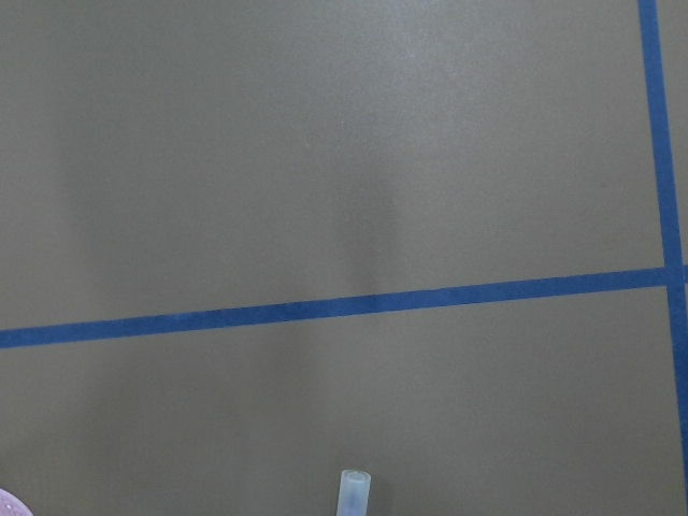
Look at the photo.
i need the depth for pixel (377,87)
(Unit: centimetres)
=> 27.1 centimetres
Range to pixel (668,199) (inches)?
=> 10.6 inches
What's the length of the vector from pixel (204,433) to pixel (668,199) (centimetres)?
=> 28.2 centimetres
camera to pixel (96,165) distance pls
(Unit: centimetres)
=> 27.1 centimetres
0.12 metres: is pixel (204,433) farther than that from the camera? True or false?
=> True
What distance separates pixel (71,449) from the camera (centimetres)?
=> 26.9 centimetres
